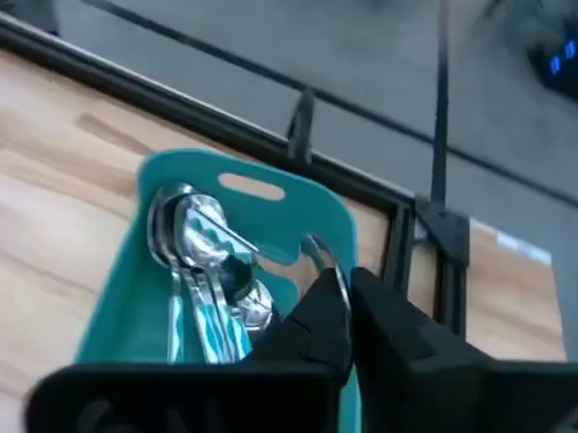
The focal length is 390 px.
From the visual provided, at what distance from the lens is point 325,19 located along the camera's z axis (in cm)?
234.7

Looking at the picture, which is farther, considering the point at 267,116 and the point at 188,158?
the point at 267,116

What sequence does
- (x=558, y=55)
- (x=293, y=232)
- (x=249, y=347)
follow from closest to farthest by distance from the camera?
1. (x=249, y=347)
2. (x=293, y=232)
3. (x=558, y=55)

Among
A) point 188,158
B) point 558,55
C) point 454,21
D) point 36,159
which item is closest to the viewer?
point 188,158

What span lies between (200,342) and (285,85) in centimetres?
177.5

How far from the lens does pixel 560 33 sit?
2.762 metres

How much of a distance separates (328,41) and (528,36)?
174.1 centimetres

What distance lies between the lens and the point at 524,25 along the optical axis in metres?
2.781

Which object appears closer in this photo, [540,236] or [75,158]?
[75,158]

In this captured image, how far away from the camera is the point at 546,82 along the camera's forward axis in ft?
8.681

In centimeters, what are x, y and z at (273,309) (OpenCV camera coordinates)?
(-0.9, 6.0, 25.1)

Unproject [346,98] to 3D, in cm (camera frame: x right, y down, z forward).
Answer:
(28.8, -59.3, 194.6)

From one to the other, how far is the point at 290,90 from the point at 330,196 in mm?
1691

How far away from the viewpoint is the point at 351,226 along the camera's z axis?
25.1 centimetres

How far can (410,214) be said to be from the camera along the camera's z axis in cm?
37.2

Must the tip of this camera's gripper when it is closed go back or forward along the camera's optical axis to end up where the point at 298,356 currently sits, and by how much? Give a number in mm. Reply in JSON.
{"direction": "back", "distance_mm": 48}

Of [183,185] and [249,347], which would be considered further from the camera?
[183,185]

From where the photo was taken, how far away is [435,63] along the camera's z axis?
2453mm

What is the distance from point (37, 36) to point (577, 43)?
3.076 metres

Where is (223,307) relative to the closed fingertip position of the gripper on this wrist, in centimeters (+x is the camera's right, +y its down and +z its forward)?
(-5.6, 3.7, 13.3)

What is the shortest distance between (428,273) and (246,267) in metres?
0.185

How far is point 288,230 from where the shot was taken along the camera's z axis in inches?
11.11

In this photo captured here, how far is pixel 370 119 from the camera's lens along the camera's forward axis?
190.4cm

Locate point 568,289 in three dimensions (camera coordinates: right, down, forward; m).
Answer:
(1.204, 0.314, 1.606)

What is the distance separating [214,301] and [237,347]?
3.2 cm

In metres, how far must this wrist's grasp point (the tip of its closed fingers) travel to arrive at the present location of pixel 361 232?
0.260

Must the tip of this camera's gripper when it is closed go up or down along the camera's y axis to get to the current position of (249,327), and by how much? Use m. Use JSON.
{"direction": "down", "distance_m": 0.049}
